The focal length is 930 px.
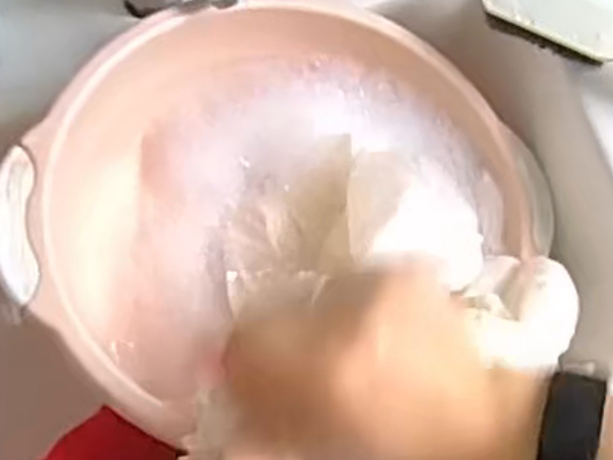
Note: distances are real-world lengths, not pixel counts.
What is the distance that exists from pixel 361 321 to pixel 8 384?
1.406 ft

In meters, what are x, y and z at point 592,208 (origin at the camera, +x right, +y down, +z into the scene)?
(0.192, -0.014, 0.608)

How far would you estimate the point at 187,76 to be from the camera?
27.12 inches

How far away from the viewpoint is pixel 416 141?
666mm

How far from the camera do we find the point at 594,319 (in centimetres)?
60.8

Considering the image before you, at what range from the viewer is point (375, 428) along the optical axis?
33.5 centimetres

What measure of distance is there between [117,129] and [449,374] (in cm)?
40.3

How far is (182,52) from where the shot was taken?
69.0cm

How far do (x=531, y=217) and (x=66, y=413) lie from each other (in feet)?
1.141

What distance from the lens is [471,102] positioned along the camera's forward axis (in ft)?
2.129

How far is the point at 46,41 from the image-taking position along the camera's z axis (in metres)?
0.714

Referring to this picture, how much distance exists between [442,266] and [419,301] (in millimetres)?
221

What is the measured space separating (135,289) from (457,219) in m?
0.221

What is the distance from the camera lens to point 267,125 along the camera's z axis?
677mm

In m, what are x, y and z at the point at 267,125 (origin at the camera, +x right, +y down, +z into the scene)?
(-0.023, -0.074, 0.677)

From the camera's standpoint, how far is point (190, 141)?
2.252ft

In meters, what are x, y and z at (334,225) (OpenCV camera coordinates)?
(0.022, -0.004, 0.649)
